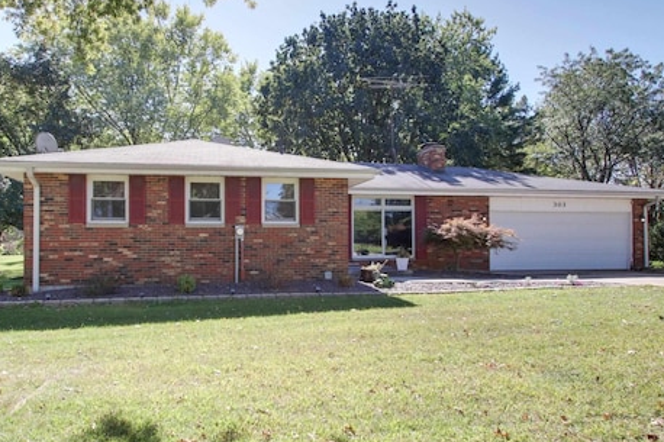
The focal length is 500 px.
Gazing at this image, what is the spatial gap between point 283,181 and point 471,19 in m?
27.4

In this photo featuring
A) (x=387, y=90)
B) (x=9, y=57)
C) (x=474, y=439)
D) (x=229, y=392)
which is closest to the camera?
(x=474, y=439)

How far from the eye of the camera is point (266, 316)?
8249 millimetres

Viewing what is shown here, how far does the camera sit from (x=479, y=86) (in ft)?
104

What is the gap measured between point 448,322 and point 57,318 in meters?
6.24

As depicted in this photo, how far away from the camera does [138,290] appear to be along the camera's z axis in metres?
10.4

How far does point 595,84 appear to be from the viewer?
2906cm

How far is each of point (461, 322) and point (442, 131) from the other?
22.6 m

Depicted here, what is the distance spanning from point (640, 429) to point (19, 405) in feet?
15.8

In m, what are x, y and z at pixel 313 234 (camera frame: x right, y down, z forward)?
(-0.45, 0.31, 12.08)

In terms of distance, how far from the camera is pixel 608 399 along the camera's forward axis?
4420 mm

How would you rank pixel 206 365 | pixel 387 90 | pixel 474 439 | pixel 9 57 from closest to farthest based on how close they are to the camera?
pixel 474 439 < pixel 206 365 < pixel 9 57 < pixel 387 90

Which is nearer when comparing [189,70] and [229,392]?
[229,392]

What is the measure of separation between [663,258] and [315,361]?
18.5 meters

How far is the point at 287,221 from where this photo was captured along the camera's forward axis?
12002mm

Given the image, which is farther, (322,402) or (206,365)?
(206,365)

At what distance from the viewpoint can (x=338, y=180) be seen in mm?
12271

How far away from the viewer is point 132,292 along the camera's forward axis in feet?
33.6

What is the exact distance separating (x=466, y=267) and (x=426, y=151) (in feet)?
18.2

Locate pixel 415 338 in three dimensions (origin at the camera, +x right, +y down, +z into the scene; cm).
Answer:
(104, 148, 653)

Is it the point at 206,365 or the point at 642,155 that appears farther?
the point at 642,155

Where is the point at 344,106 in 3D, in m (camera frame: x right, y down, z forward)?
(0.64, -6.35, 27.92)

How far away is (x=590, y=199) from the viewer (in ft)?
59.1
